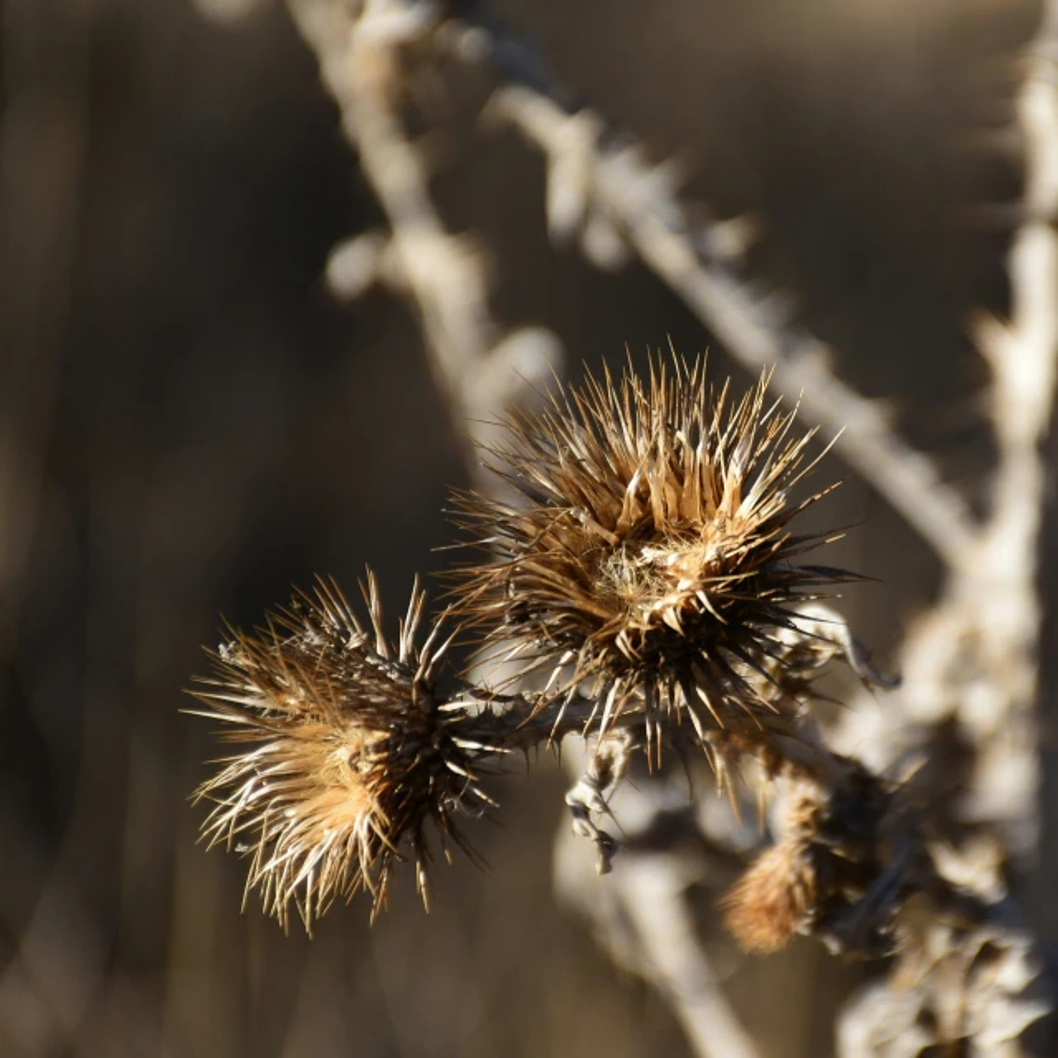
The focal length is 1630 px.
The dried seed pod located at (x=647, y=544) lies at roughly 16.9cm from the camera.
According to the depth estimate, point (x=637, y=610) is 16.3cm from the camera.
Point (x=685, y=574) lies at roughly 16.3cm from the camera.
